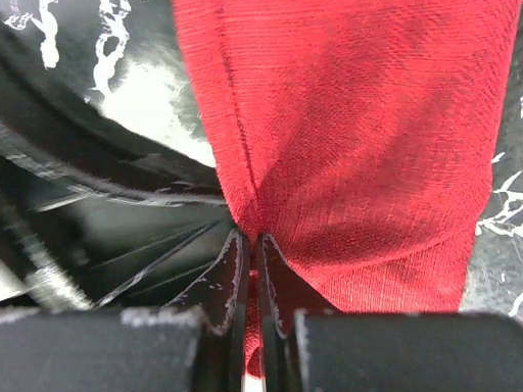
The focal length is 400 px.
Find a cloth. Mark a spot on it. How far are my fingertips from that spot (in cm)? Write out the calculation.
Where the fingertips would meet: at (253, 240), depth ≈ 14.9 cm
Cloth: at (348, 60), depth ≈ 11.2 cm
Forward = object depth − fingertip depth = 11.2 − 14.9 = -3.7 cm
Right of the fingertips ≈ 2.7 cm
Down from the fingertips ≈ -5.5 cm
Total distance = √(forward² + right² + down²) = √((-3.7)² + 2.7² + (-5.5)²) = 7.2 cm
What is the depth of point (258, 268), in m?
0.106
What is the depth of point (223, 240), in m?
0.150
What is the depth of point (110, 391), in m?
0.030
